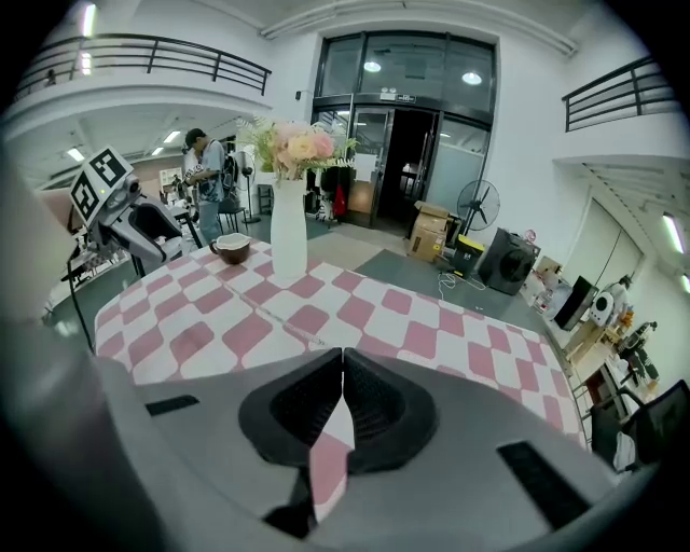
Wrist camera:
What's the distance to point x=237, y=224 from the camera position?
2.807 m.
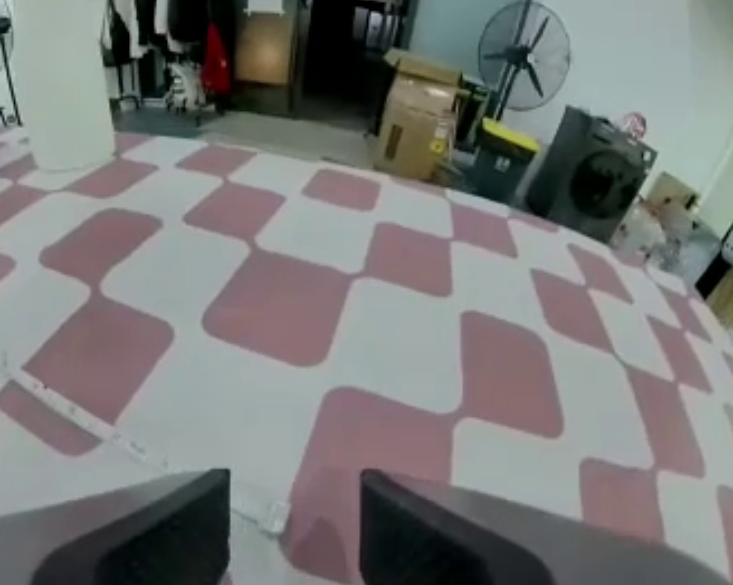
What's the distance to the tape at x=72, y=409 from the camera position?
0.107 m.
